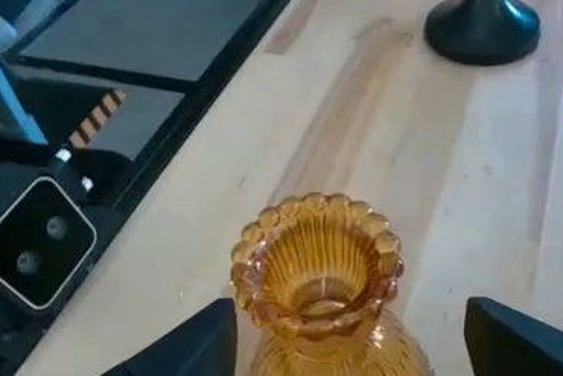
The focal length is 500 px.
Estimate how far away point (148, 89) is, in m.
1.70
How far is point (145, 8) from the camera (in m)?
2.06
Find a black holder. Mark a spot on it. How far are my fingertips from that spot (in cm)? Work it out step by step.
Where the fingertips would meet: pixel (364, 327), depth ≈ 10.9 cm
Black holder: pixel (481, 29), depth ≈ 28.6 cm
Ahead = object depth - fingertip depth = 28.6 - 10.9 = 17.7 cm
Right of the fingertips ≈ 8.5 cm
Down from the fingertips ≈ -14.2 cm
Total distance = √(ahead² + right² + down²) = √(17.7² + 8.5² + (-14.2)²) = 24.2 cm
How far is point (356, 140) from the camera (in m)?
0.26
